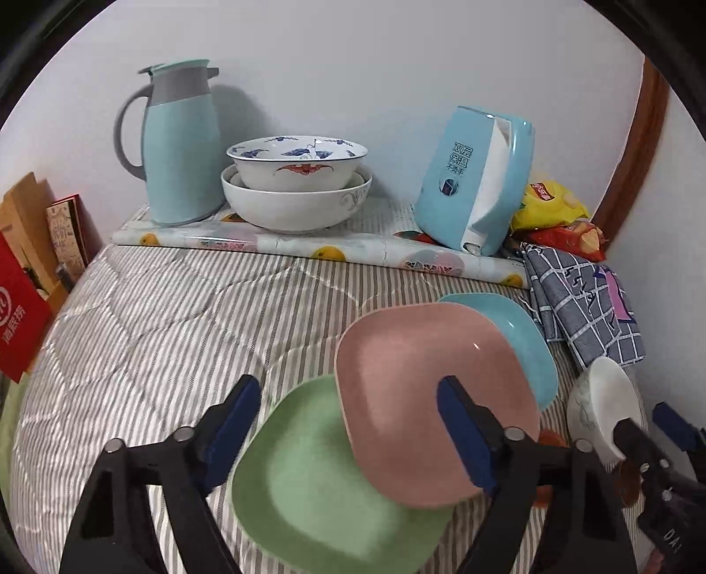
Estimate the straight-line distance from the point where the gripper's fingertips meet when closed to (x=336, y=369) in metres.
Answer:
0.032

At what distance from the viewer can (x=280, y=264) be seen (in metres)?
0.303

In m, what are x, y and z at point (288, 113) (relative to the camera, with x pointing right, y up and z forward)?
(-0.094, 0.302, 0.336)

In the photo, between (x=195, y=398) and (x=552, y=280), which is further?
(x=552, y=280)

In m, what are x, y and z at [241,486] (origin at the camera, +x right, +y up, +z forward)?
(-0.070, -0.116, 0.138)

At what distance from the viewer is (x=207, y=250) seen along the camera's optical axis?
0.992 feet

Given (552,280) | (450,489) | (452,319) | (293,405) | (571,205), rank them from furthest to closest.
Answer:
(571,205)
(552,280)
(452,319)
(293,405)
(450,489)

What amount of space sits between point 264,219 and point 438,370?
23.2cm

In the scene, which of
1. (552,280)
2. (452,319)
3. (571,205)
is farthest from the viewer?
(571,205)

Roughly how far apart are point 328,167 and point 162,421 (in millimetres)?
288

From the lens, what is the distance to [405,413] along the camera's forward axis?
176 millimetres

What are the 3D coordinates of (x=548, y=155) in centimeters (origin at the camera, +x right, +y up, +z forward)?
(38.5, 29.2, 35.4)

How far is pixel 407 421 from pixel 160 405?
0.200 meters

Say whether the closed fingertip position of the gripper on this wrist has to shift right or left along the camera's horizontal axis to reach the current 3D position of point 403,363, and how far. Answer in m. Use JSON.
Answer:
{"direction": "right", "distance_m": 0.040}

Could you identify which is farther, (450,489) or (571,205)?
(571,205)

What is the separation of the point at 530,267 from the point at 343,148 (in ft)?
1.013

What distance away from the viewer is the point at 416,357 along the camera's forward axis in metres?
0.196

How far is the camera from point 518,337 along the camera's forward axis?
0.261 meters

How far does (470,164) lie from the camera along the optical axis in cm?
27.4

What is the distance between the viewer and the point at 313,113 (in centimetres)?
33.9

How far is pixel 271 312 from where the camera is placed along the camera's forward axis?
0.848 ft

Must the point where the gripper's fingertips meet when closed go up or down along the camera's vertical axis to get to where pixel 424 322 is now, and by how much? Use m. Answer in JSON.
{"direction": "up", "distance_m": 0.023}

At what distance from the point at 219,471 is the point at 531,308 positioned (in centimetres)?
37.2

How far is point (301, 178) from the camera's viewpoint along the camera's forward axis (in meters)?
0.258

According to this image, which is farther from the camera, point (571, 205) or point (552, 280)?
point (571, 205)

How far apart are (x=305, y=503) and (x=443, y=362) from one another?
14.5 cm

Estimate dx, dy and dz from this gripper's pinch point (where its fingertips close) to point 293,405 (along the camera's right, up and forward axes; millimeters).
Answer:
(-39, -35, 51)
